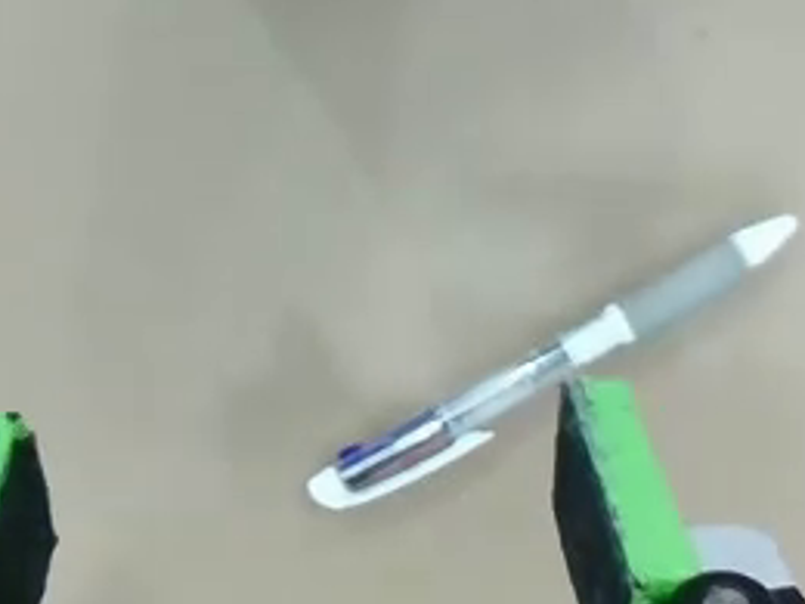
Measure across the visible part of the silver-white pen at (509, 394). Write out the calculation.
True span ≈ 14.2 cm
Edge pixels: (318, 501), (792, 237)
Span in the image = √((792 − 318)² + (501 − 237)²) = 543 px
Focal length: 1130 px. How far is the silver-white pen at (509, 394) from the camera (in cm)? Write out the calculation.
Depth = focal length × true span ÷ span in the image = 1130 × 14.2 ÷ 543 = 29.6 cm
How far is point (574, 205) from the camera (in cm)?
28.5
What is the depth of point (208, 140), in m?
0.307
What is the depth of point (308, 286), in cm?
29.8
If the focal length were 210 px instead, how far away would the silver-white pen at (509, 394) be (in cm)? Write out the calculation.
Depth = focal length × true span ÷ span in the image = 210 × 14.2 ÷ 543 = 5.5 cm
